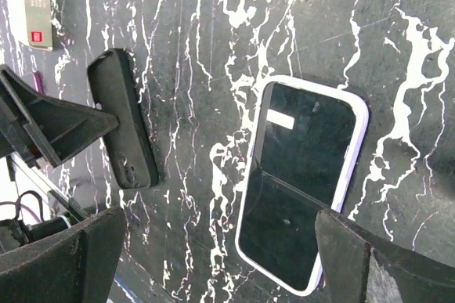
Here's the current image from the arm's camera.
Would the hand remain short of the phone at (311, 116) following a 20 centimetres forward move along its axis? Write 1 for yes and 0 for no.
0
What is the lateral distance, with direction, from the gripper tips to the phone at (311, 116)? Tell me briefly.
It's 5.5 centimetres to the right.
